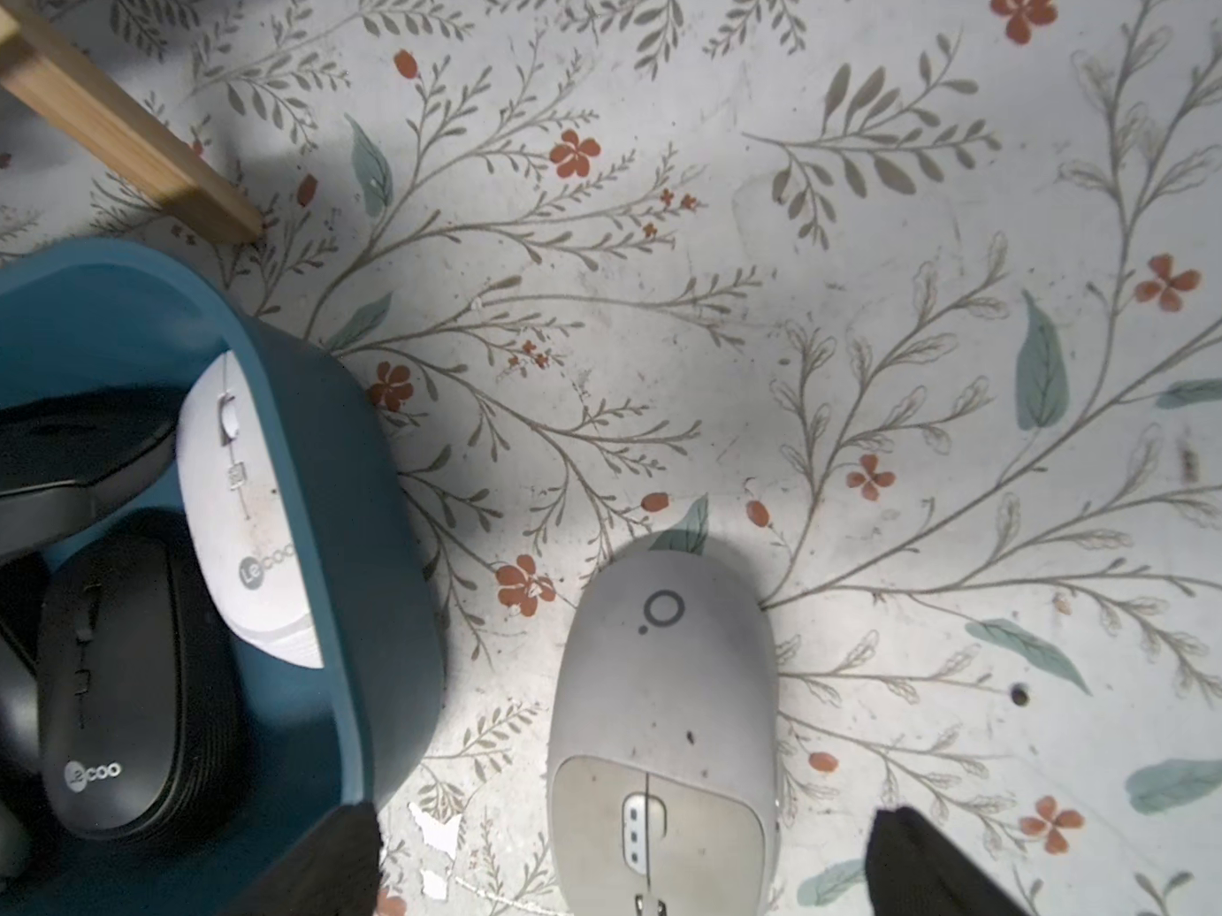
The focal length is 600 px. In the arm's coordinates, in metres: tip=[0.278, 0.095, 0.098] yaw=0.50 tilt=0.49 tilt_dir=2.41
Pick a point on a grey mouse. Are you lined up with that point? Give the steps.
Grey mouse: at (666, 768)
Where the gripper would land: (672, 718)
Offset right in the picture ≈ -0.001 m
Offset up in the picture ≈ -0.011 m
Picture right, in the arm's axes = (cos(yaw), sin(yaw)) = (cos(0.50), sin(0.50)) = (0.878, 0.479)
Picture up, in the arm's axes = (-sin(yaw), cos(yaw)) = (-0.479, 0.878)
Move = offset right * picture right + offset up * picture up = -0.001 * (0.878, 0.479) + (-0.011) * (-0.479, 0.878) = (0.004, -0.010) m
Target = tip + move = (0.278, 0.095) + (0.004, -0.010) = (0.282, 0.085) m
Length of the move = sqrt(0.004^2 + (-0.010)^2) = 0.011 m
Lined up (within 0.02 m)? 0.011 < 0.02, so yes
